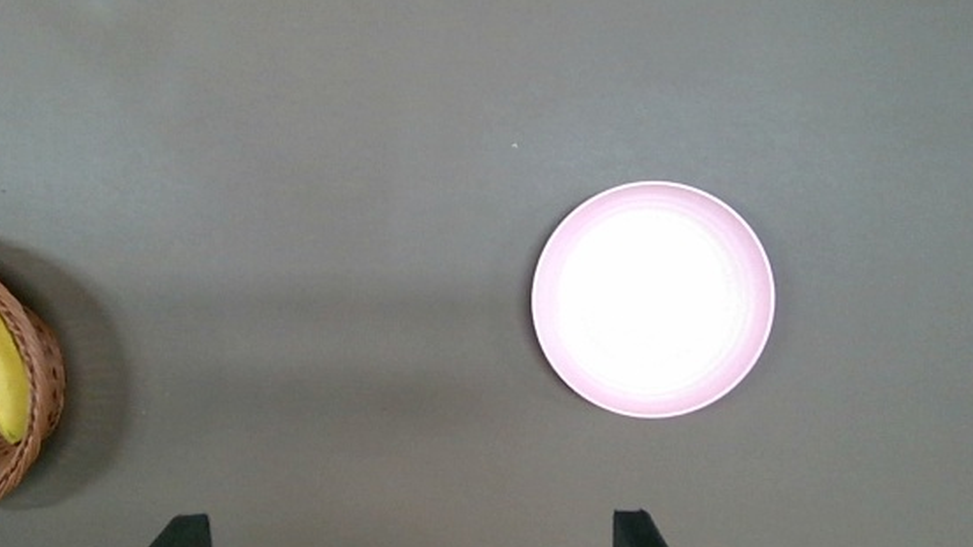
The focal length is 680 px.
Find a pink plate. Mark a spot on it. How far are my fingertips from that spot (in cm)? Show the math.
Where the fingertips would meet: at (413, 524), depth ≈ 16.4 cm
Pink plate: at (651, 284), depth ≈ 58.0 cm
Ahead = object depth − fingertip depth = 58.0 − 16.4 = 41.6 cm
Right of the fingertips ≈ 17.6 cm
Down from the fingertips ≈ -5.4 cm
Total distance = √(ahead² + right² + down²) = √(41.6² + 17.6² + (-5.4)²) = 45.5 cm
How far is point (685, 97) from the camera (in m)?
0.572
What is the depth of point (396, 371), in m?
0.616
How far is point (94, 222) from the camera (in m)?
0.634
